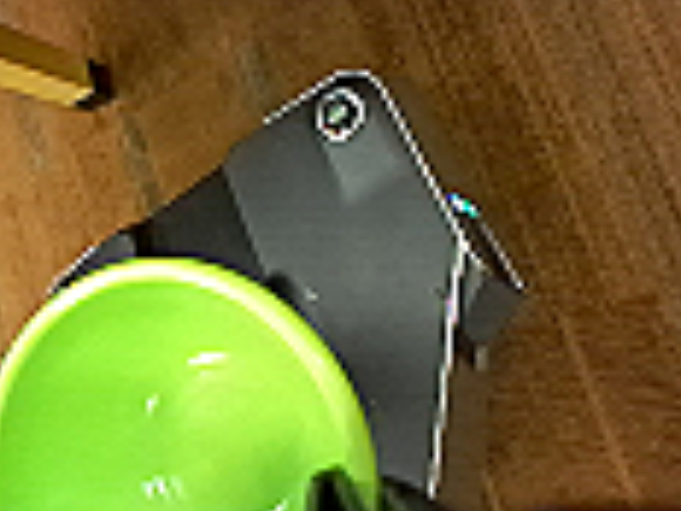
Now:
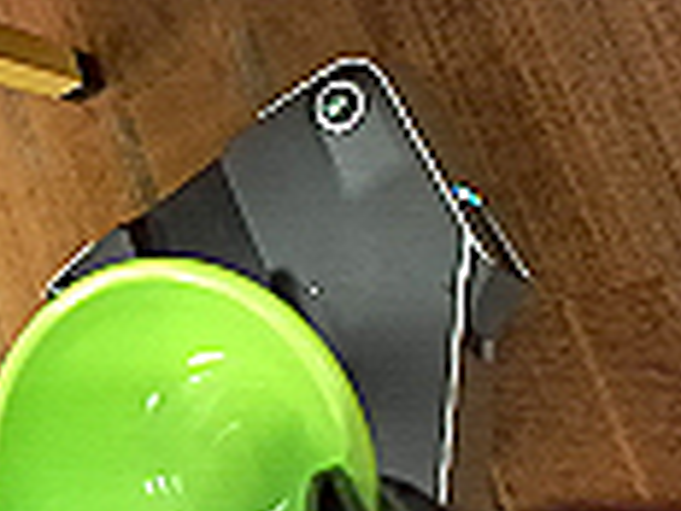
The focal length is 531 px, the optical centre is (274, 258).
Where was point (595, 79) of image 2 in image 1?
[594, 97]
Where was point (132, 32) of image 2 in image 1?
[143, 43]
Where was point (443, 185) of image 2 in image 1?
[437, 191]
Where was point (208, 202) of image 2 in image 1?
[209, 208]
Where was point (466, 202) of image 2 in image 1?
[461, 212]
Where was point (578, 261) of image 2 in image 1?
[572, 275]
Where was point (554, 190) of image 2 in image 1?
[551, 206]
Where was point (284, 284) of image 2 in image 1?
[283, 287]
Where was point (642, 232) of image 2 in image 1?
[637, 249]
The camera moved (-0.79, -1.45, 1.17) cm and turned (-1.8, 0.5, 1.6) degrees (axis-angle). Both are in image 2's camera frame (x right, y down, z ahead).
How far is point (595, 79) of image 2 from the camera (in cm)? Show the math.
Match in image 1: (594, 97)
Lens distortion: small
With the camera's turn undone = (594, 97) rotated by (1.8, -0.5, -1.6) degrees = (586, 71)
Parallax in x = 586 - 595 = -9 px, too small to triangulate
Depth ~ 71.9 cm
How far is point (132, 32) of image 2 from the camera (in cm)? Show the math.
Match in image 1: (143, 43)
Lens distortion: small
With the camera's turn undone = (143, 43) rotated by (1.8, -0.5, -1.6) degrees = (130, 27)
Parallax in y = 27 - 32 = -5 px, too small to triangulate
Depth ~ 106.8 cm
